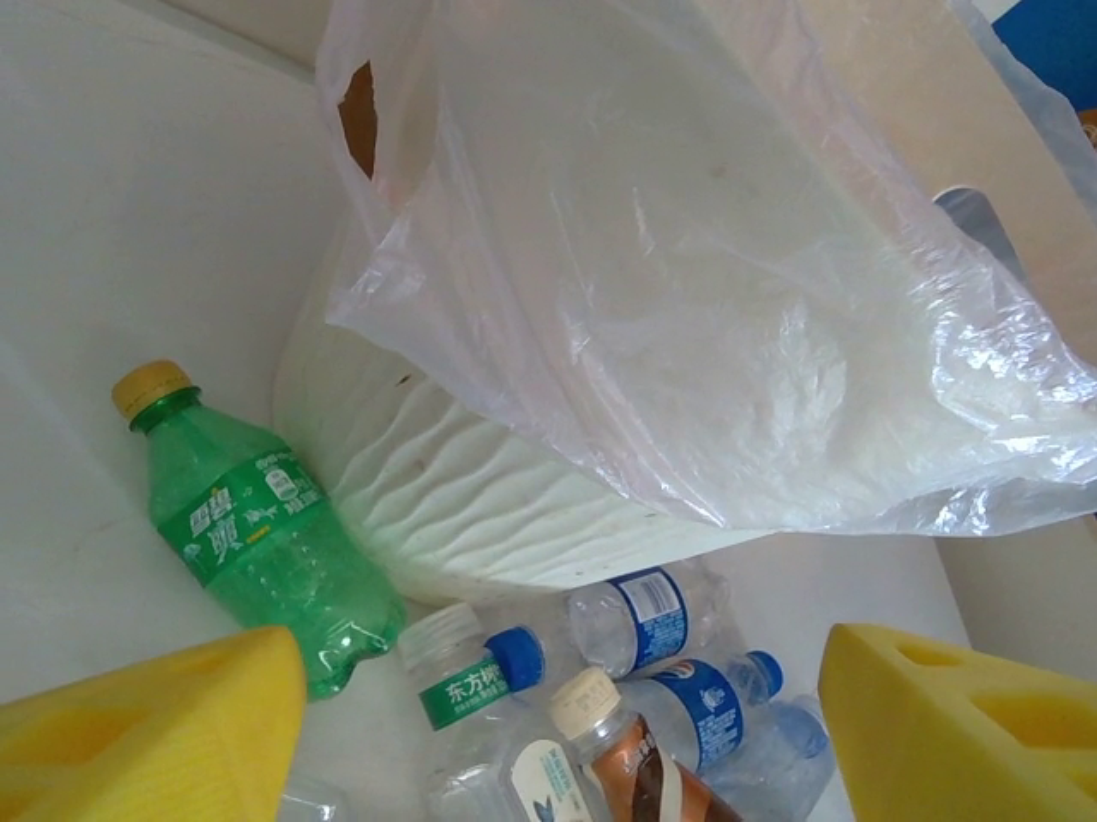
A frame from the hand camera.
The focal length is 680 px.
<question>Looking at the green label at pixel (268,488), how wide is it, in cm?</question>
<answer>2.9 cm</answer>
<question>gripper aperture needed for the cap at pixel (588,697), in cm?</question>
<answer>2.1 cm</answer>
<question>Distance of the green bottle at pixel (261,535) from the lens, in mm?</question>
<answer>265 mm</answer>
